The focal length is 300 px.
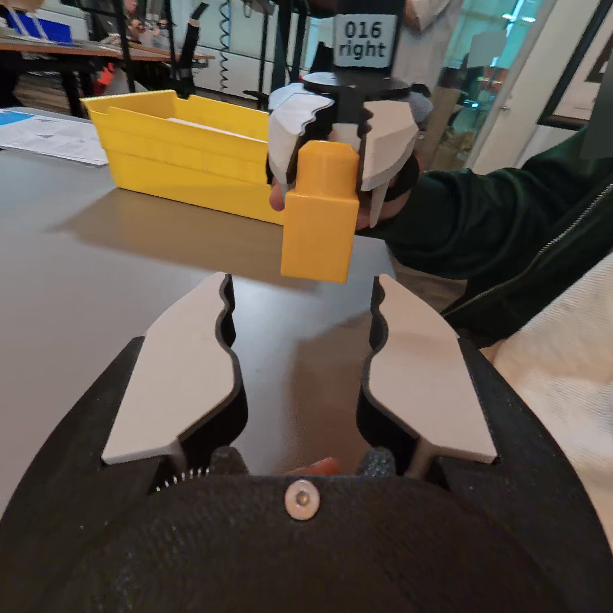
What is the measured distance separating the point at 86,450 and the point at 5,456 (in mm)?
147

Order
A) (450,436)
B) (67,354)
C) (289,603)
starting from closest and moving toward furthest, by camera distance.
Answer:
(289,603), (450,436), (67,354)

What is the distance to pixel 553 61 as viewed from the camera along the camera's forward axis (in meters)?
2.547

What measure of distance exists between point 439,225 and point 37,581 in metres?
0.358

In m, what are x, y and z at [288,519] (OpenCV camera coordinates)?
(-0.003, 0.034, 0.049)

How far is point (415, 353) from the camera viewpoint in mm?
84

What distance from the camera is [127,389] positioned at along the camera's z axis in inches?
2.95

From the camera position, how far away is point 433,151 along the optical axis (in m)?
3.881

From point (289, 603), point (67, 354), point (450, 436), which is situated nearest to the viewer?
point (289, 603)

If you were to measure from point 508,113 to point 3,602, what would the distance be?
4164mm

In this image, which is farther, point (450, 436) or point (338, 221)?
point (338, 221)

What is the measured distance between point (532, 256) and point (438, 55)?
6.191 ft

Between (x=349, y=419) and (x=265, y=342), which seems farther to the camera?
(x=265, y=342)

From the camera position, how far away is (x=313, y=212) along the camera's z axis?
122 mm

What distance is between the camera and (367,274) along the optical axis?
35.4 cm

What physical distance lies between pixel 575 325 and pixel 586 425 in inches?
3.00

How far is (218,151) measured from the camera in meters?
0.349

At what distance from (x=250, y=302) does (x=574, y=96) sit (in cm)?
90.4

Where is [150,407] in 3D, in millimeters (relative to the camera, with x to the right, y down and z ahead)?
(-37, 23, 70)

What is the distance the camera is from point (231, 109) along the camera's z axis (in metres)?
0.490

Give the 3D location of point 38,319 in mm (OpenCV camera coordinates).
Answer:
(-196, 8, 219)

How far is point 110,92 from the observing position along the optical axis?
2614 mm
